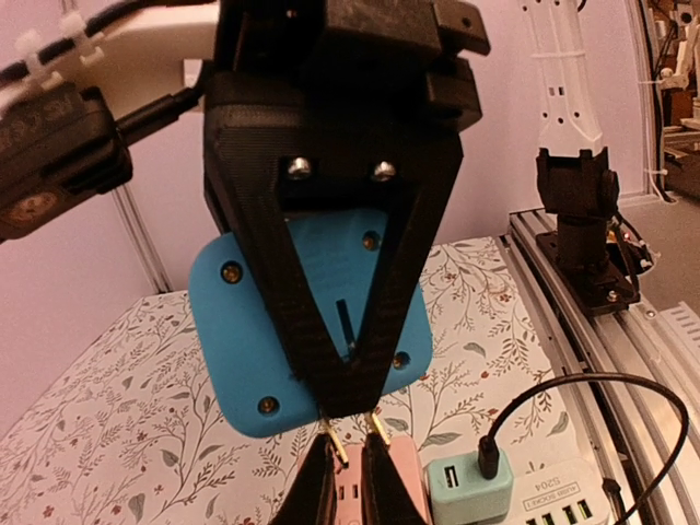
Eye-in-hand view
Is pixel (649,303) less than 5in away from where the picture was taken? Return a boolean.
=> False
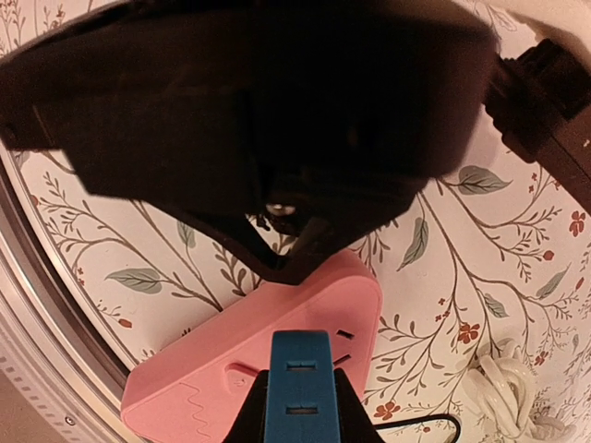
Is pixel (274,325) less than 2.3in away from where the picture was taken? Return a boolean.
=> False
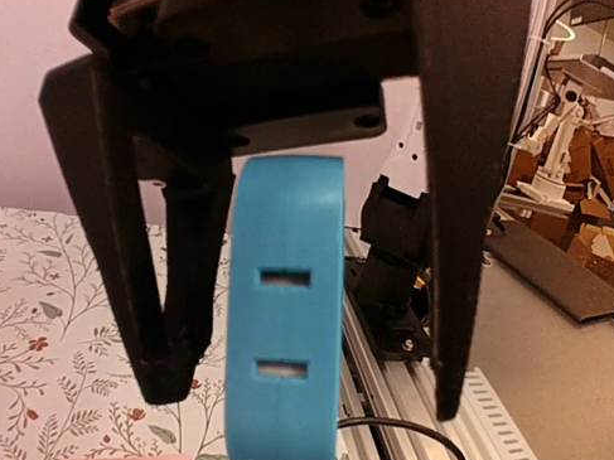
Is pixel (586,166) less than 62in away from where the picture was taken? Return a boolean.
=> False
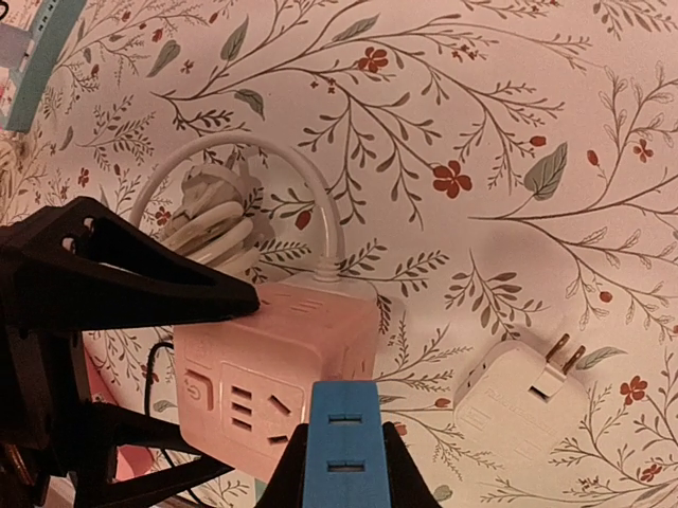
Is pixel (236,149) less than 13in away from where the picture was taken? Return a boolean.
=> True
